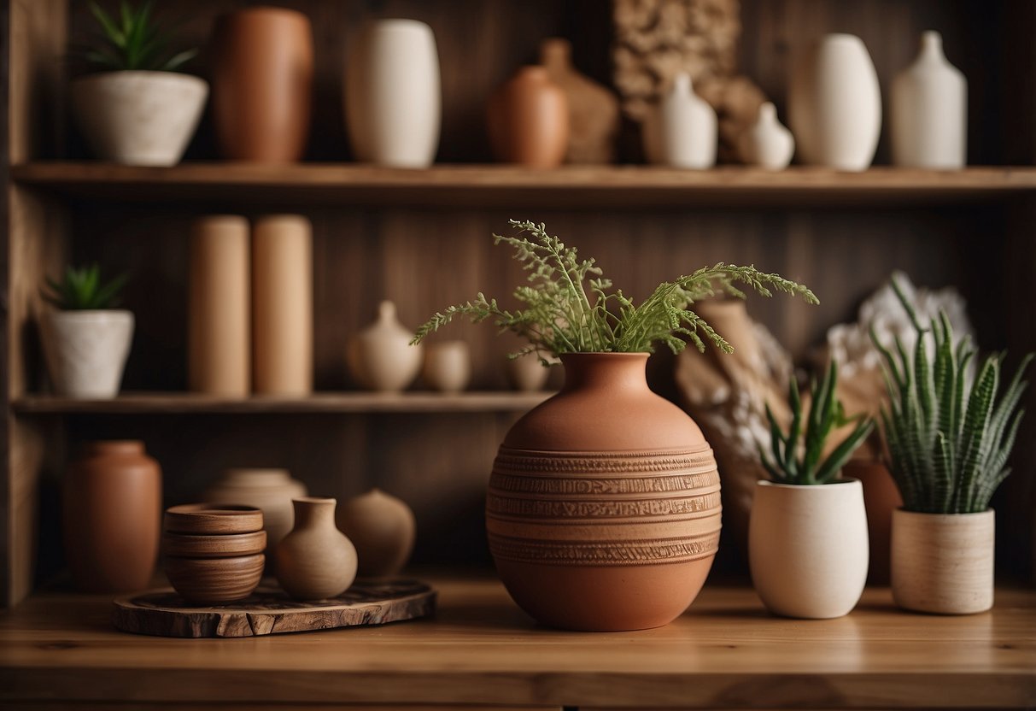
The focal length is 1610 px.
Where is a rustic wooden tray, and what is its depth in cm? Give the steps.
Location: (273, 612)
Edges: (112, 621), (432, 602)
Apparent span = √((432 − 112)² + (621 − 602)²) = 321 px
Actual span ≈ 30.0 cm
Distance = focal length × actual span / apparent span = 1610 × 30.0 / 321 = 150.5 cm
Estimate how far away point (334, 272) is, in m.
1.847
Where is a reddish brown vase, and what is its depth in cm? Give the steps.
Location: (604, 502)
Edges: (599, 629), (608, 354)
Apparent span = √((608 − 599)² + (629 − 354)²) = 275 px
Actual span ≈ 25.3 cm
Distance = focal length × actual span / apparent span = 1610 × 25.3 / 275 = 148.1 cm
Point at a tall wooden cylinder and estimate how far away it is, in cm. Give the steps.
Location: (219, 308)
Edges: (220, 214), (220, 395)
Apparent span = 395 − 214 = 181 px
Actual span ≈ 19.5 cm
Distance = focal length × actual span / apparent span = 1610 × 19.5 / 181 = 173.5 cm
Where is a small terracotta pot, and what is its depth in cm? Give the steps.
Location: (262, 84)
Edges: (260, 161), (264, 8)
Apparent span = √((264 − 260)² + (161 − 8)²) = 153 px
Actual span ≈ 16.3 cm
Distance = focal length × actual span / apparent span = 1610 × 16.3 / 153 = 171.5 cm
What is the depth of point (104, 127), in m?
1.674
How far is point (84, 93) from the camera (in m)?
1.678
